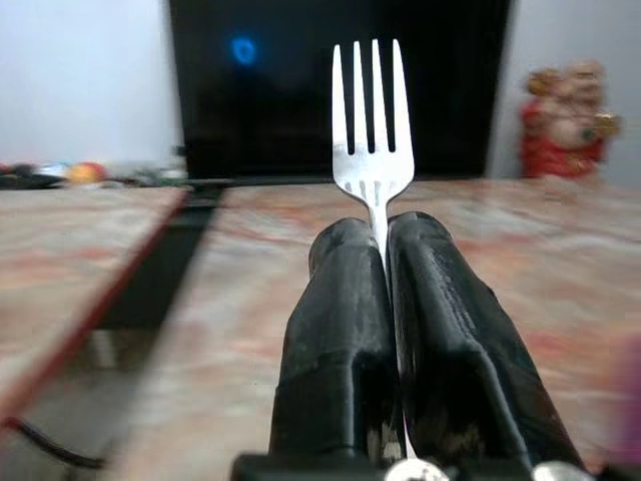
how far away is the fork at pixel (374, 172) from the spot at pixel (244, 362)
[inches] Answer in JSON.
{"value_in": 10.8}

Estimate the true distance between the spot at pixel (195, 454) and the spot at pixel (79, 319). [inches] Answer in JSON.
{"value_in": 9.1}

Checking: how far is the fork at pixel (374, 172) from my camera right now (inches)? Answer in JSON.
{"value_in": 4.5}

